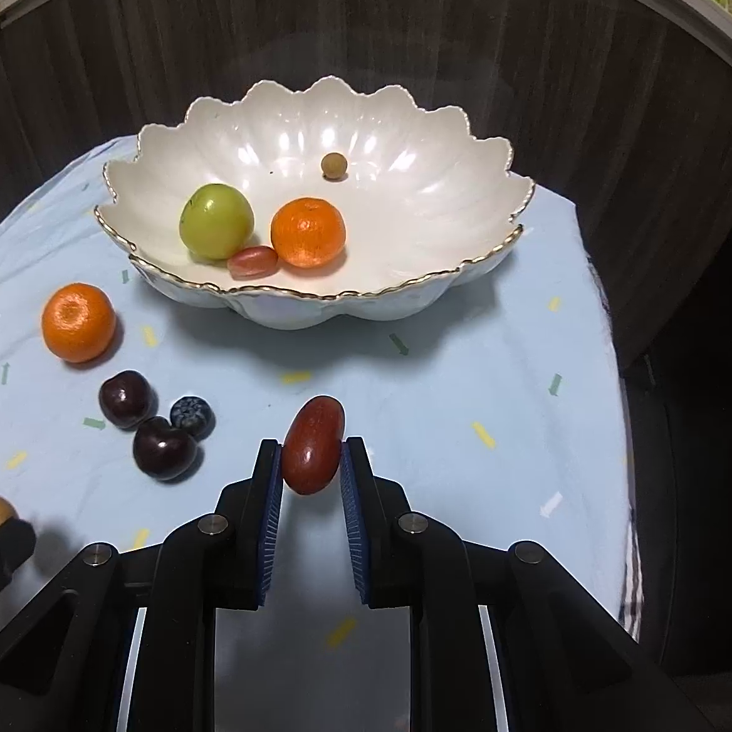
Query: Of the two objects the green fruit at (215, 221) and the small red oval fruit at (309, 455), which is shorter lengthwise in real life?
Result: the small red oval fruit
Query: In relation to the blueberry at (191, 413), is the small orange at (306, 229) right or left in the image?
Result: right
Query: Please say whether the small orange at (306, 229) is too wide for gripper fingers that open to 7.2cm.
Result: no
Query: With the green fruit at (215, 221) as the destination, does the small red oval fruit at (309, 455) travel closer to the camera or farther from the camera?
Result: farther
